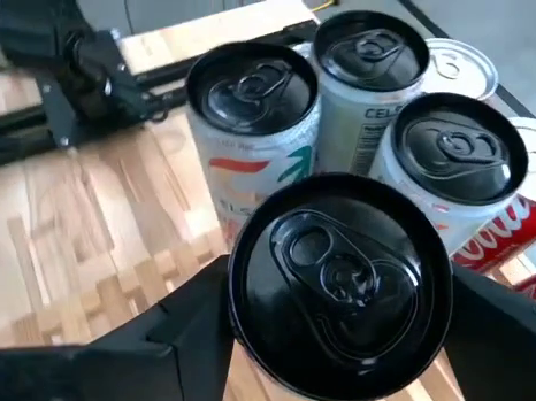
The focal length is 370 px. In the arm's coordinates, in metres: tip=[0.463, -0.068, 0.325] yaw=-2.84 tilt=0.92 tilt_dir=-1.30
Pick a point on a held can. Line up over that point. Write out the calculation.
Held can: at (338, 301)
Where the gripper would land: (344, 269)
Gap right in the image ~ -0.005 m
Gap up in the image ~ -0.016 m
Image right, in the arm's axes = (cos(yaw), sin(yaw)) = (cos(-2.84), sin(-2.84)) = (-0.955, -0.297)
Image up, in the arm's axes = (-sin(yaw), cos(yaw)) = (0.297, -0.955)
Move = gap right * image right + gap up * image up = -0.005 * (-0.955, -0.297) + (-0.016) * (0.297, -0.955) = (0.000, 0.017) m
Target = tip + move = (0.463, -0.068) + (0.000, 0.017) = (0.463, -0.051) m
Length of the move = sqrt(0.000**2 + 0.017**2) = 0.017 m
Already lined up (within 0.02 m)? 0.017 < 0.02, so yes
